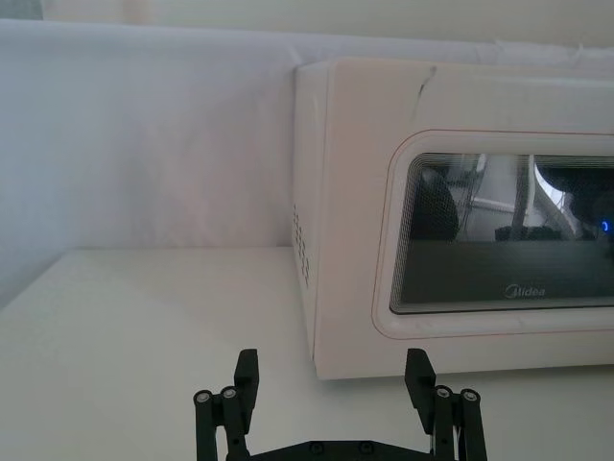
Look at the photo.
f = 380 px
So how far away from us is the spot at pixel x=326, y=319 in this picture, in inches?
approximately 11.3 inches
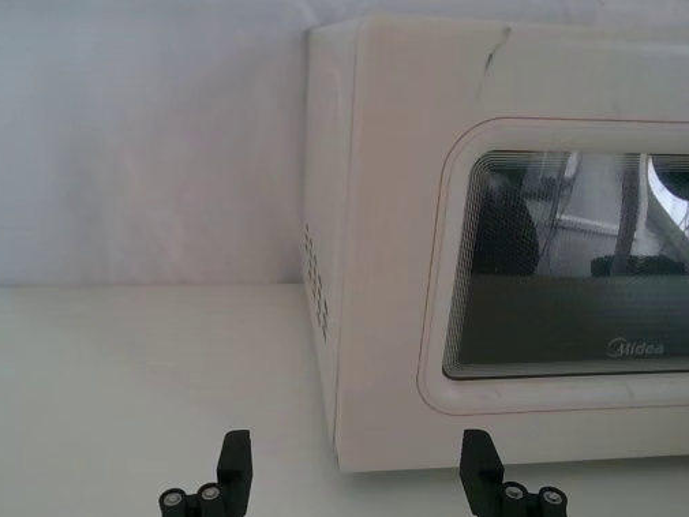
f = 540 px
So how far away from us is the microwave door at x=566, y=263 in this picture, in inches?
approximately 11.3 inches
